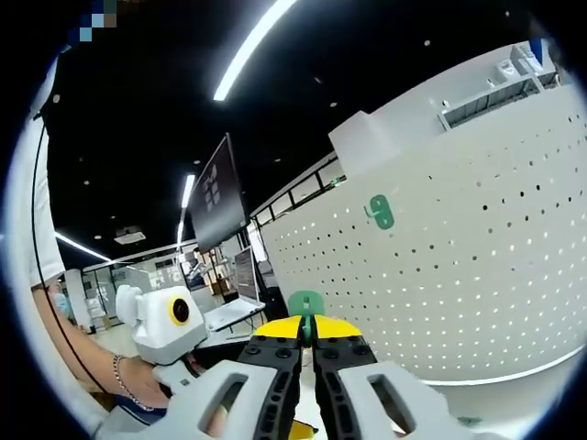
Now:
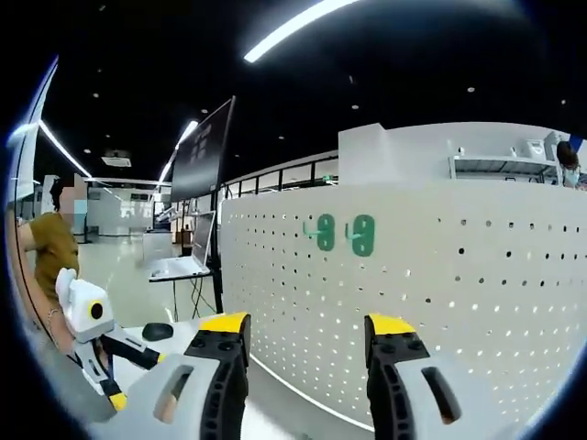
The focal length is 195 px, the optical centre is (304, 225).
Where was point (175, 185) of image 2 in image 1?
[201, 236]
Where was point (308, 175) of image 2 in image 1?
[316, 185]
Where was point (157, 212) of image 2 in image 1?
[186, 271]
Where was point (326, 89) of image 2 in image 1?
[300, 98]
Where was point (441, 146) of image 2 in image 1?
[426, 107]
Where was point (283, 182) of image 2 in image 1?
[296, 201]
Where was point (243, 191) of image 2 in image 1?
[261, 223]
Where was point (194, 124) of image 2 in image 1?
[192, 177]
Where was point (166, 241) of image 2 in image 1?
[205, 295]
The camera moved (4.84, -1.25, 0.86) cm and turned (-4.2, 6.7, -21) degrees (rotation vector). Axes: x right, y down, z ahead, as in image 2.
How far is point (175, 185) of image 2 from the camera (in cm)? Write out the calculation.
Same point in image 1: (201, 236)
Lens distortion: too large to triangulate
Depth by eye ≈ 85.1 cm
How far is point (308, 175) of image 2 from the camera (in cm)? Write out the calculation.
Same point in image 1: (316, 185)
Lens distortion: small
With the camera's turn undone = (316, 185) rotated by (4.2, -6.7, 21) degrees = (310, 173)
Shift in x = 310 − 308 = 2 px, too small to triangulate
Depth by eye ≈ 411.6 cm
